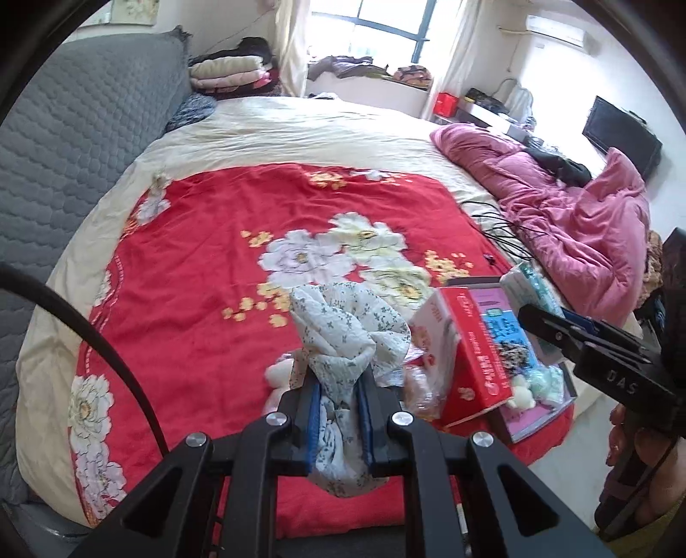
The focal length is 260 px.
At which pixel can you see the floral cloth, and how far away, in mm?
(343, 339), 106 mm

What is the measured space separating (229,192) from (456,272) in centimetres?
52.9

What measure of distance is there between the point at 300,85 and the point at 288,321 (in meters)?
2.317

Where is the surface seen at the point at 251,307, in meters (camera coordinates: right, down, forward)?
(-0.130, 0.011, 0.371)

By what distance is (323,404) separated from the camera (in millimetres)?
97

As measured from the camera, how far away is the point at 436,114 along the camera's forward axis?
232.3 cm

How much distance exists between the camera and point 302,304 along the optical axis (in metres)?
0.108

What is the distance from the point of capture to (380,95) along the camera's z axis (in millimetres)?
2232

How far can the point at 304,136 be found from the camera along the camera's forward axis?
0.847 meters

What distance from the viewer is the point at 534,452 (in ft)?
0.991

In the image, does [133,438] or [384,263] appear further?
[384,263]

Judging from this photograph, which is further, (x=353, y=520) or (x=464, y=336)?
(x=464, y=336)

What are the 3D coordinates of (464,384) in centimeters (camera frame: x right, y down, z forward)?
(15.0, 10.2, 28.5)

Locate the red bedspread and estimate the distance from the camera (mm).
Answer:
(206,258), 414 mm

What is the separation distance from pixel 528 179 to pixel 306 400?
1.105m

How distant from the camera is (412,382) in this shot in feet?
1.039

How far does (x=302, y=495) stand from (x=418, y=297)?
350 mm

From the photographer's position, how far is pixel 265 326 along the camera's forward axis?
0.356 meters

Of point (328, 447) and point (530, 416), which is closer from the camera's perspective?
point (328, 447)
